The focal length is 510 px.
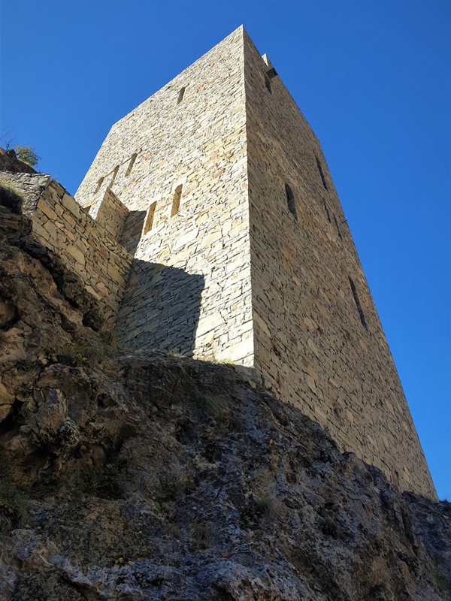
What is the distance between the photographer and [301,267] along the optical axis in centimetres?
871

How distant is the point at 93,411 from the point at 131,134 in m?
11.8

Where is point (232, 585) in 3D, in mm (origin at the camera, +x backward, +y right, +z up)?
(-2918, 40, -1617)

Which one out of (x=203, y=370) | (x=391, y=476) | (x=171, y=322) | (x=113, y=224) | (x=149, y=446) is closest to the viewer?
(x=149, y=446)

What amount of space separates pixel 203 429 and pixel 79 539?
1.62m

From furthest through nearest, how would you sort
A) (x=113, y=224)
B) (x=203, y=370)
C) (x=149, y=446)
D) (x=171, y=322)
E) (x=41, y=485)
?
1. (x=113, y=224)
2. (x=171, y=322)
3. (x=203, y=370)
4. (x=149, y=446)
5. (x=41, y=485)

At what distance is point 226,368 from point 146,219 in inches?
208

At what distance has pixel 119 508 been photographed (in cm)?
337

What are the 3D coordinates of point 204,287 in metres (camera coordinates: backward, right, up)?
(-6.92, -0.29, 0.18)

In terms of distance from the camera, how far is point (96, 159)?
47.8 ft

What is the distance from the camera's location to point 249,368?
548 cm

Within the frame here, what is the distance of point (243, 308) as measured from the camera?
6121 millimetres

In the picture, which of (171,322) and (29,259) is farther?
(171,322)

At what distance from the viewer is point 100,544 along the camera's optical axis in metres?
3.02

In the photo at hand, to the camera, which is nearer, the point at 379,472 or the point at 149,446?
the point at 149,446

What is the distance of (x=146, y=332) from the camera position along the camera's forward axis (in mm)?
7238

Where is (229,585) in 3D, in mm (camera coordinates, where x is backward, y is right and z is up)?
(-2910, 23, -1613)

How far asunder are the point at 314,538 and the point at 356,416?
4358 mm

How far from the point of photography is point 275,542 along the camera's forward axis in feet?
11.9

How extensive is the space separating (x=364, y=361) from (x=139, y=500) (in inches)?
279

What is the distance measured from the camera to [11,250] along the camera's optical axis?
4.39m

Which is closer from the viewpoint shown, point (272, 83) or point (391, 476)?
point (391, 476)

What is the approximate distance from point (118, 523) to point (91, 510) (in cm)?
19
